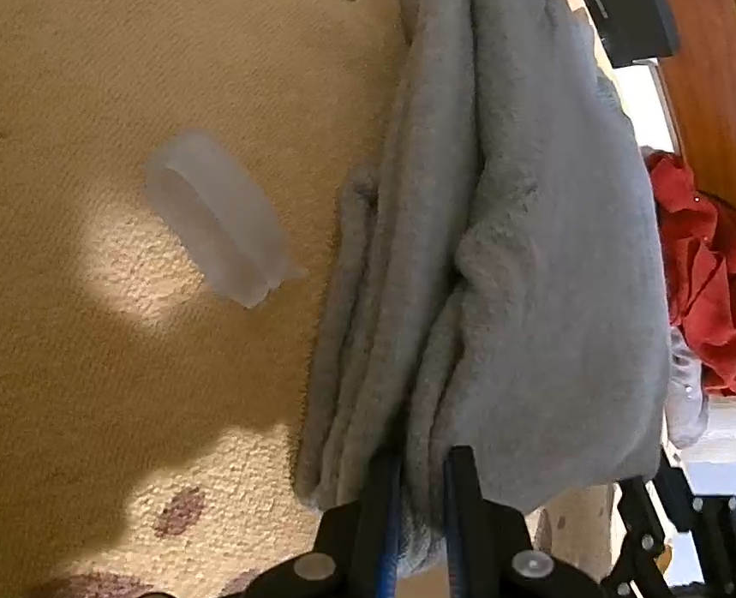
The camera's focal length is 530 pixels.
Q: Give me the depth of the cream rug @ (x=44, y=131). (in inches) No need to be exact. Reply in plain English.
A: Measured from the camera, the cream rug @ (x=44, y=131) is 3 inches away.
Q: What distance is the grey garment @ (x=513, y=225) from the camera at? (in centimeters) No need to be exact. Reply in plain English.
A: The range from the camera to the grey garment @ (x=513, y=225) is 15 centimeters.
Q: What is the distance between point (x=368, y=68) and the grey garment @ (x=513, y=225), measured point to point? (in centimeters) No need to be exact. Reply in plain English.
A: The segment joining point (x=368, y=68) and the grey garment @ (x=513, y=225) has a length of 7 centimeters.
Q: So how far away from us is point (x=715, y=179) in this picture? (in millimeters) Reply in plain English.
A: The estimated depth of point (x=715, y=179) from the camera is 549 millimeters.
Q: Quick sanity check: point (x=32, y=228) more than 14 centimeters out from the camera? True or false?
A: False
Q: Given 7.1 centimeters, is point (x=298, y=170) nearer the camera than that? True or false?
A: False
